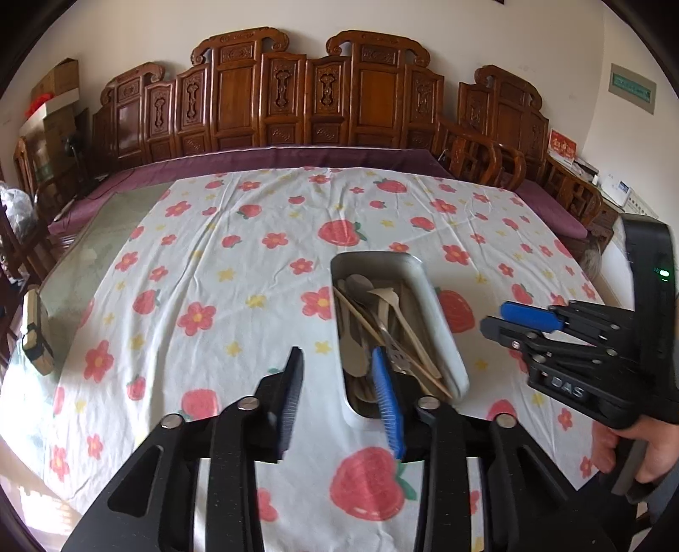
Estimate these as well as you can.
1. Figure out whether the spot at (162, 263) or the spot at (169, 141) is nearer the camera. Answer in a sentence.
Looking at the spot at (169, 141) and the spot at (162, 263), what sits nearer the lens is the spot at (162, 263).
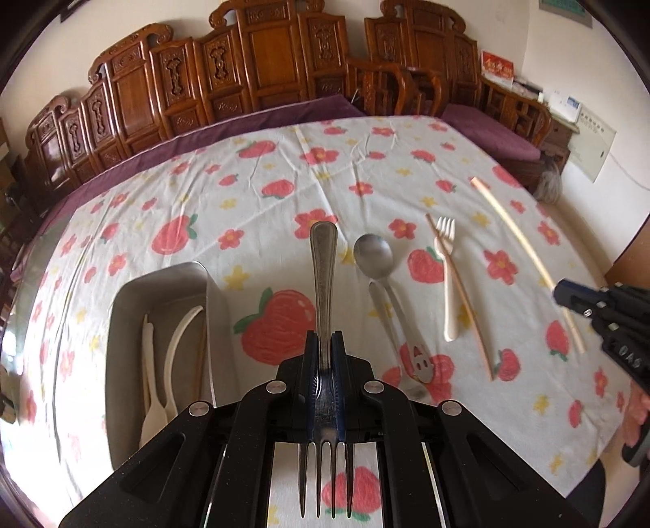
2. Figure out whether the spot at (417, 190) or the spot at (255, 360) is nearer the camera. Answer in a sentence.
Looking at the spot at (255, 360) and the spot at (417, 190), what sits nearer the lens is the spot at (255, 360).
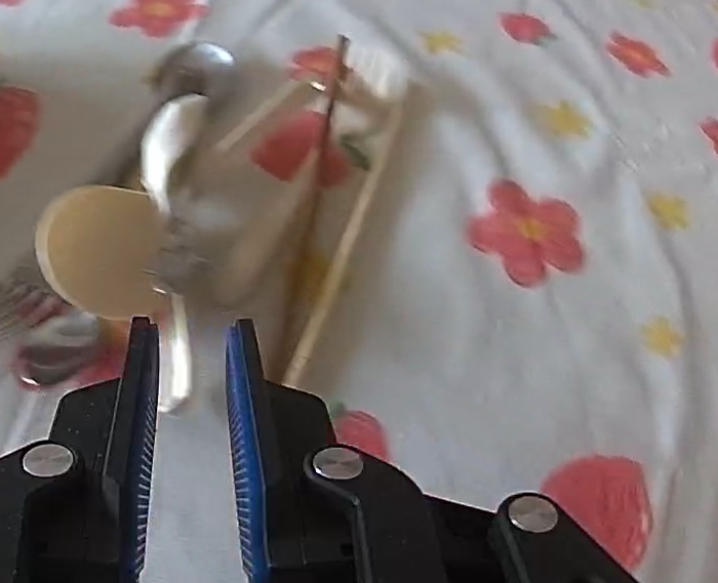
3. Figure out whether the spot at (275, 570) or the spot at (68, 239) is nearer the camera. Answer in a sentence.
Looking at the spot at (68, 239) and the spot at (275, 570), what sits nearer the lens is the spot at (275, 570).
